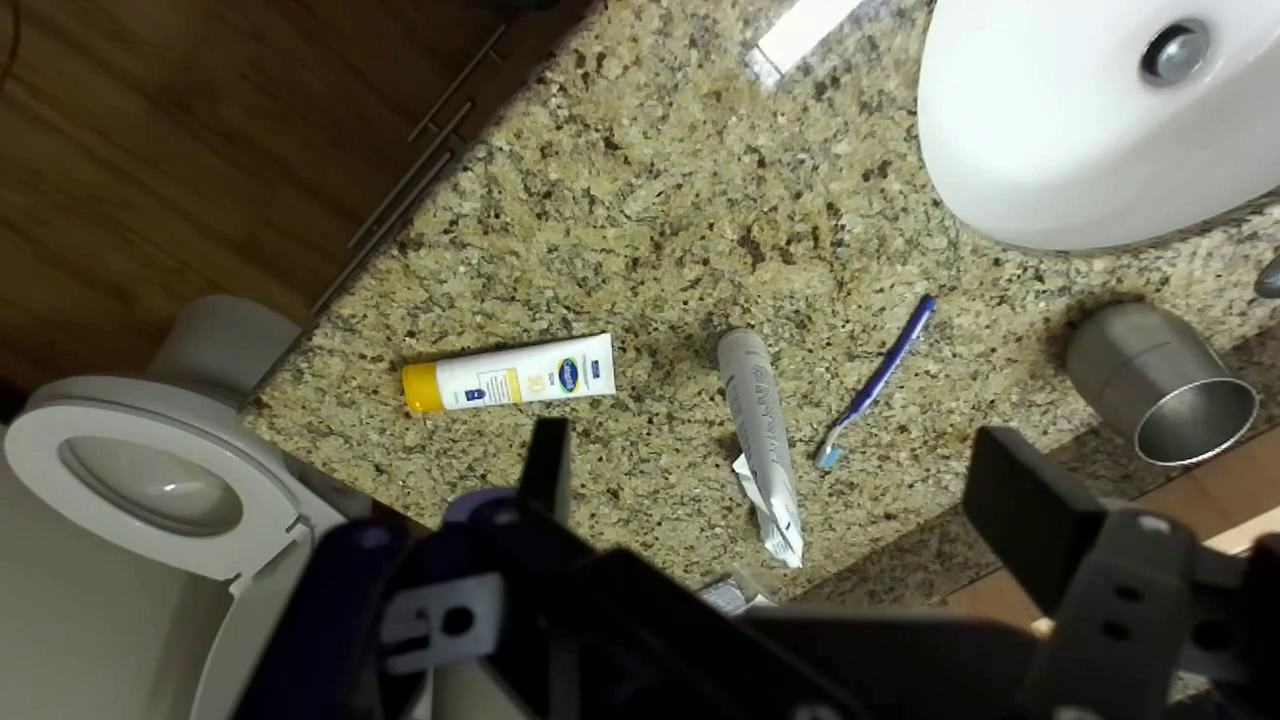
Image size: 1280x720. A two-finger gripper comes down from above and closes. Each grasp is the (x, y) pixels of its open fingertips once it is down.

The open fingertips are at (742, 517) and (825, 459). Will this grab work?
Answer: Yes

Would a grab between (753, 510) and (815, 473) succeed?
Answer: Yes

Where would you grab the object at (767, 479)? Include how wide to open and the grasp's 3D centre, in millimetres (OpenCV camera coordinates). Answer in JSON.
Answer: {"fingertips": [[755, 506], [811, 473]], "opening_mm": 43, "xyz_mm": [90, 80, 462]}

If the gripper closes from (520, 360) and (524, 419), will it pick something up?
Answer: No

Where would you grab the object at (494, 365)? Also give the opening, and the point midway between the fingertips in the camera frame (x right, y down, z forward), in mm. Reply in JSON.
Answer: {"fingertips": [[496, 324], [512, 411]], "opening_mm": 88, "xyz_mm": [-107, 5, 583]}

